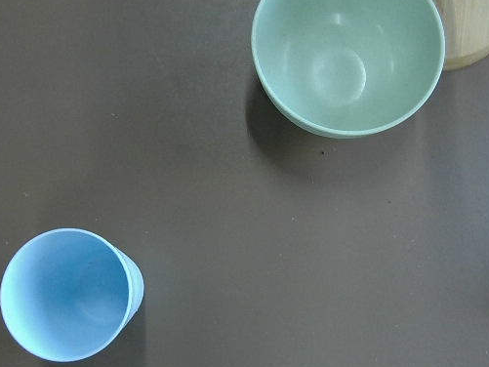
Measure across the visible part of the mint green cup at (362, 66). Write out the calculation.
True span: about 12.9 cm
Edge pixels: (255, 66), (441, 66)
Span in pixels = 441 - 255 = 186 px
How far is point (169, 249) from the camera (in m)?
0.351
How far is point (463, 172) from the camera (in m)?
0.362
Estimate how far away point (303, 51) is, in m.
0.354
